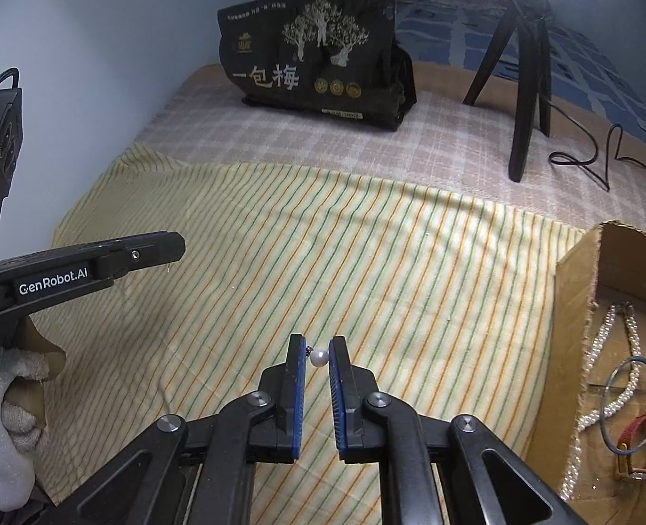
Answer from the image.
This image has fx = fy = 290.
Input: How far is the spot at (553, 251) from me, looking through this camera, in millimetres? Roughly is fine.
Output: 175 millimeters.
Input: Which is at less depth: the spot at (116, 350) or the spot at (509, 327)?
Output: The nearer one is the spot at (509, 327).
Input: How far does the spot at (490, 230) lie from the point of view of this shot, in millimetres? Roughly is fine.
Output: The depth is 193 millimeters.
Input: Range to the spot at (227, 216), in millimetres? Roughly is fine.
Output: Somewhere near 250 millimeters.
